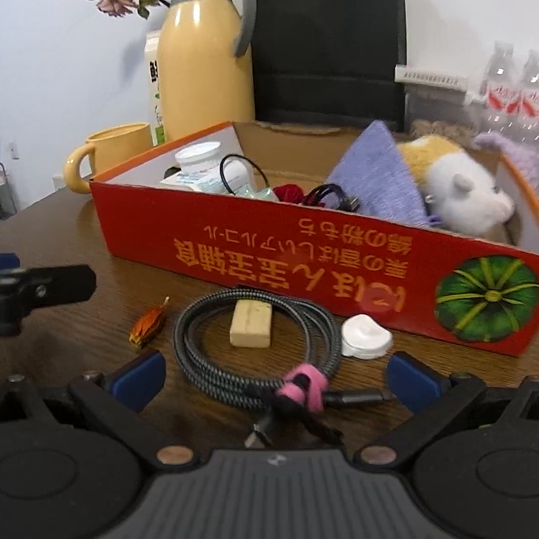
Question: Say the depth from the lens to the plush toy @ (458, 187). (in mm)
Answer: 193

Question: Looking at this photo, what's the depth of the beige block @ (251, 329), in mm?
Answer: 184

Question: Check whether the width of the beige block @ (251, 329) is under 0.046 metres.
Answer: yes

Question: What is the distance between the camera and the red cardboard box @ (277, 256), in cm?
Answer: 19.6

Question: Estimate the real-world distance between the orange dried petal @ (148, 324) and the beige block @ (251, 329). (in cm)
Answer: 6.1

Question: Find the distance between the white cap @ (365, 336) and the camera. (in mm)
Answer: 180

